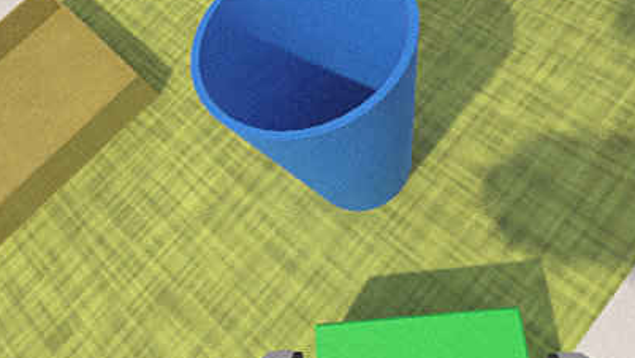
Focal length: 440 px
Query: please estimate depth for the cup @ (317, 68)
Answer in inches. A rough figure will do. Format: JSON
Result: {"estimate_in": 8}
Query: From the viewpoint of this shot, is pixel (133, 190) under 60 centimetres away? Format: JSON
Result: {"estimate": true}
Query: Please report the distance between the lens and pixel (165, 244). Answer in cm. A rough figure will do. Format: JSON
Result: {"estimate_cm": 25}
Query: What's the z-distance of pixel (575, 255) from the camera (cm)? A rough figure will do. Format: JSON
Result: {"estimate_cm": 19}
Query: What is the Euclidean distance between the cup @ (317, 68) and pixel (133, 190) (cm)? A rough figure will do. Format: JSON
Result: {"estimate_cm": 14}
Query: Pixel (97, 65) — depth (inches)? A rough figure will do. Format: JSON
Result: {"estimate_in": 13}
